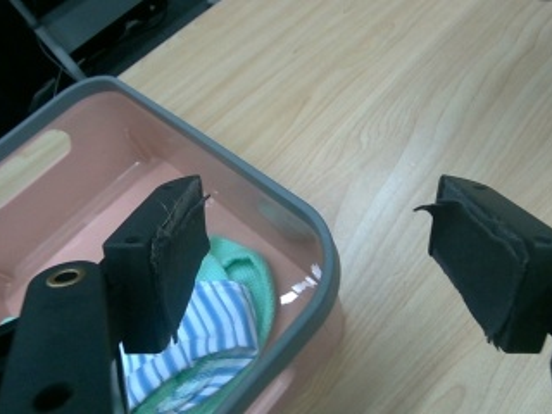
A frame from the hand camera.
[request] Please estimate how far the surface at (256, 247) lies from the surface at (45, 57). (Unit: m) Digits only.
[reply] 1.819
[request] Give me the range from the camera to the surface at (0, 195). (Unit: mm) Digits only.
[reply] 297
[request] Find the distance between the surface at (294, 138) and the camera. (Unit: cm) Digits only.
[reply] 32.1
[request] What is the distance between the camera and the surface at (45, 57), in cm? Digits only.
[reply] 164.8
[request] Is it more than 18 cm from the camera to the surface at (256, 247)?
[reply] yep
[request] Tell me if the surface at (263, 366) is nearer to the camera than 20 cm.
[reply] yep
